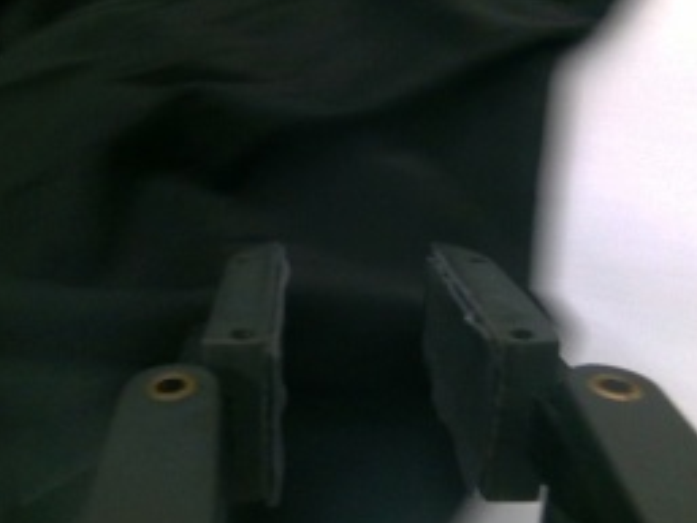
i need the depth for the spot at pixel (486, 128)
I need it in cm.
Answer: 17.2 centimeters
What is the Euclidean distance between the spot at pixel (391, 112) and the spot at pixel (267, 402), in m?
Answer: 0.115 meters
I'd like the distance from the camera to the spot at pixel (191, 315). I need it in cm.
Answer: 12.6 centimeters
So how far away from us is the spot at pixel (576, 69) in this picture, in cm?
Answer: 19.2 centimeters
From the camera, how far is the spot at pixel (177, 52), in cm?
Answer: 17.1 centimeters
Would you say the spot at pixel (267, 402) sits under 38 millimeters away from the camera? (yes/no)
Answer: no
